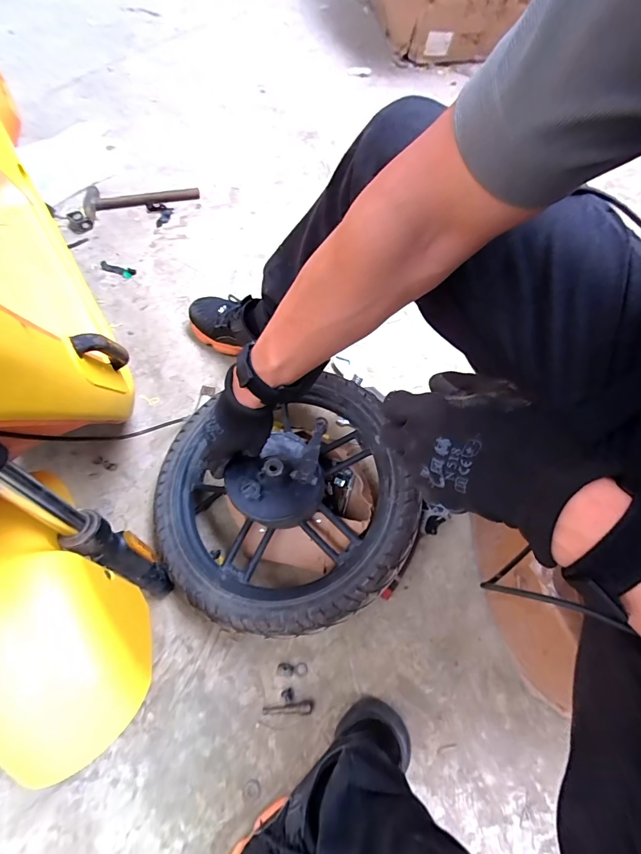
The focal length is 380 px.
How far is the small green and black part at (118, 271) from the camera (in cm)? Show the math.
Endpoints: (100, 265), (135, 275)
Real size ≈ 8.4 cm
Apparent size = √((135 - 100)² + (275 - 265)²) = 36 px
Distance from the camera = focal length × real size / apparent size = 380 × 8.4 / 36 = 88.7 cm
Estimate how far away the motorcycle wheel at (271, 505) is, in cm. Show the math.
Endpoints: (153, 505), (421, 505)
Real size ≈ 36.9 cm
Apparent size = 421 - 153 = 268 px
Distance from the camera = focal length × real size / apparent size = 380 × 36.9 / 268 = 52.3 cm
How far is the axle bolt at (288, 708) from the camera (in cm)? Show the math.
Endpoints: (262, 708), (314, 708)
Real size ≈ 6.7 cm
Apparent size = 314 - 262 = 52 px
Distance from the camera = focal length × real size / apparent size = 380 × 6.7 / 52 = 49.0 cm
